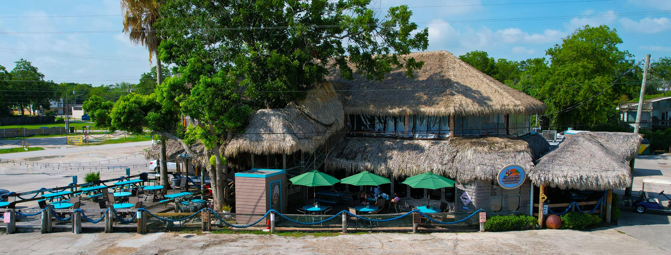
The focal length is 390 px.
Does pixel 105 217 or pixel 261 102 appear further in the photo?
pixel 261 102

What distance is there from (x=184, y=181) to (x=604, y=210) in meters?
20.2

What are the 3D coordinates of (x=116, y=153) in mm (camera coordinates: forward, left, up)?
(41344, 23098, -2760)

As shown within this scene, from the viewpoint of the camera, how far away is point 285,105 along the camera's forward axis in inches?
773

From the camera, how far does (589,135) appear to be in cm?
2139

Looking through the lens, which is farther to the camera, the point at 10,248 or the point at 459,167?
the point at 459,167

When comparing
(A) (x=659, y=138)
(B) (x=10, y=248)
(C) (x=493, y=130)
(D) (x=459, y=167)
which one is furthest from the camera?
(A) (x=659, y=138)

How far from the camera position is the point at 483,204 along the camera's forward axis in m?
16.7

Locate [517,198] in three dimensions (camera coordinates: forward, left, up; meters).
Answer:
(17.02, -7.90, -3.07)

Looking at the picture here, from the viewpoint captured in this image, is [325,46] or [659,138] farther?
[659,138]

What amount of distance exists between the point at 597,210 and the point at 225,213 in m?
15.5

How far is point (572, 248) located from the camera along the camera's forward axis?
13406 mm

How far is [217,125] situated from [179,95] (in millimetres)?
2140

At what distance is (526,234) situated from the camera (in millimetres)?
15133

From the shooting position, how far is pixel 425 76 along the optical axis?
21.5 m

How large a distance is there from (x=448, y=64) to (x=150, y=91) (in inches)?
2072

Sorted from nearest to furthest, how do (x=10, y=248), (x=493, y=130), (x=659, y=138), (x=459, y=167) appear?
1. (x=10, y=248)
2. (x=459, y=167)
3. (x=493, y=130)
4. (x=659, y=138)

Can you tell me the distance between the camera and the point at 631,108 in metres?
50.3

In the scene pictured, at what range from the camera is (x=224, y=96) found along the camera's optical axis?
1697cm

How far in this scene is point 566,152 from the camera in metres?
17.3

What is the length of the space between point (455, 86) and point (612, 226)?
8926mm

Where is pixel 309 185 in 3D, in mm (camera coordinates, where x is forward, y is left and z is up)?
(16016, 1065, -2345)

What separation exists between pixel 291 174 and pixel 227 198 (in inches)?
126
